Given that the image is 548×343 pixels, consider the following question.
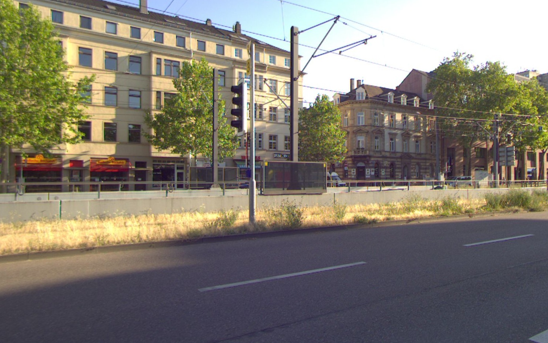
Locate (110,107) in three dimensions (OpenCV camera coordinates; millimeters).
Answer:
(-16085, -6073, 38877)

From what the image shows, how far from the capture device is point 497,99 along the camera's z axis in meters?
55.3

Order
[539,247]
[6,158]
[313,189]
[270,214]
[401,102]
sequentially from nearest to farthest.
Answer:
[539,247] → [270,214] → [313,189] → [6,158] → [401,102]

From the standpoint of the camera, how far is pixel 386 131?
62.1 metres

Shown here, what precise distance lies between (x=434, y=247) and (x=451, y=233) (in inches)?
79.0

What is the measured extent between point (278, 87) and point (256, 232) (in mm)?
41870

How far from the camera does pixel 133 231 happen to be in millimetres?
8245

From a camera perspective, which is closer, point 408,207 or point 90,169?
point 408,207

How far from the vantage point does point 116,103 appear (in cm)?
3917

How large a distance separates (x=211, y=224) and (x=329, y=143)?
117 feet

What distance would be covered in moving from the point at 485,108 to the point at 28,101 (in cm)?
5473

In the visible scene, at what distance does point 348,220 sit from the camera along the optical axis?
10.6 m

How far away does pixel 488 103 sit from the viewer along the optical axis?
176 feet

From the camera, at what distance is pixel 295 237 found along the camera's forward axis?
8543 millimetres

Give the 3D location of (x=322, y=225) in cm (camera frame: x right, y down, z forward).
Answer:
(126, 133, 991)

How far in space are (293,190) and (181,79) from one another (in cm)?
2526

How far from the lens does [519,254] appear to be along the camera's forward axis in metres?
7.01

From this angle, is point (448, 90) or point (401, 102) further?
point (401, 102)

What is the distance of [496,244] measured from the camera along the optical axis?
782 centimetres

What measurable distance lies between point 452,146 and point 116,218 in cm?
7132

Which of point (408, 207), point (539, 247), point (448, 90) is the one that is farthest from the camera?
point (448, 90)

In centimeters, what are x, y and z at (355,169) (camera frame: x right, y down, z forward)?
(1306, -31, 6082)
